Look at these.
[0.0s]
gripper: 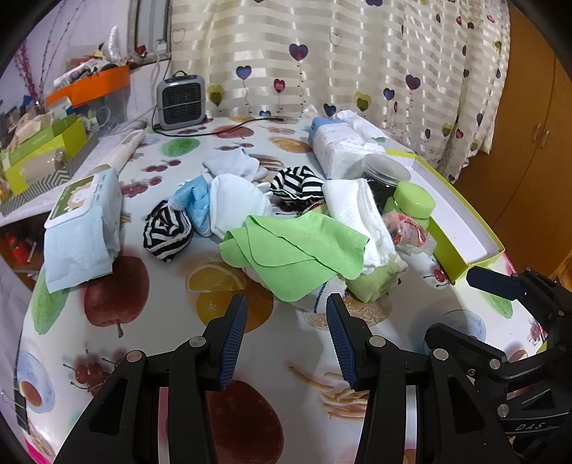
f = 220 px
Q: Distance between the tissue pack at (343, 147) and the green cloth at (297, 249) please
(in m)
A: Approximately 0.201 m
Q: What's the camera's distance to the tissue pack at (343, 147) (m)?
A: Approximately 0.280 m
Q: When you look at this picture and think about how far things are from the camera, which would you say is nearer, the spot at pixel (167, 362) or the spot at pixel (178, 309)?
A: The spot at pixel (167, 362)
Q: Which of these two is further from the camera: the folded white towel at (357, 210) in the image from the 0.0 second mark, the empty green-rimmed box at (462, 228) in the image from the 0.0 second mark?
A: The empty green-rimmed box
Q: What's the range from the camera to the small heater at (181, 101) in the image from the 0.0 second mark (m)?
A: Approximately 0.397 m
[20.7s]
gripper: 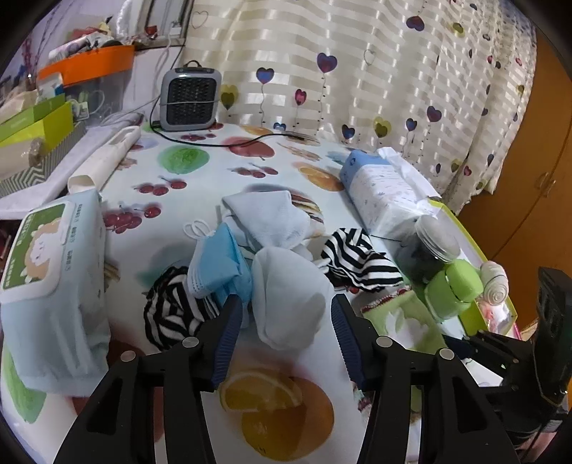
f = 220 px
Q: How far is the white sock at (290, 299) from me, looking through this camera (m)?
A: Approximately 0.130 m
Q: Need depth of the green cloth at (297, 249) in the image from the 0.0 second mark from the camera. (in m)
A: Approximately 0.154 m
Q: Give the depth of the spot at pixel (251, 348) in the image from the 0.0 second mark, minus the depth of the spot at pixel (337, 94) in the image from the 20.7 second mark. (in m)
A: -0.392 m
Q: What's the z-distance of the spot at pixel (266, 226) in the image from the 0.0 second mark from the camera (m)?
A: Approximately 0.168 m
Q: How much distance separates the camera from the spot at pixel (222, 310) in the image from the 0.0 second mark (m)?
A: Approximately 0.170 m
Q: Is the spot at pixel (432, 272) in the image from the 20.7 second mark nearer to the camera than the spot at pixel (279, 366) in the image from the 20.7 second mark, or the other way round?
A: The spot at pixel (279, 366) in the image from the 20.7 second mark
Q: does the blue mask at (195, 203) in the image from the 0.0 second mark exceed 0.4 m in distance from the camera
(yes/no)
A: No
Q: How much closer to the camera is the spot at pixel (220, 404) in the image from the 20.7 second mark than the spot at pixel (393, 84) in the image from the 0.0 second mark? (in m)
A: 0.449 m
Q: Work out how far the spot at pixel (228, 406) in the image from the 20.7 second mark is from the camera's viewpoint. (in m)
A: Approximately 0.111 m
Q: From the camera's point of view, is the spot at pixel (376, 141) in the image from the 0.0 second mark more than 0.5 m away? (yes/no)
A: No
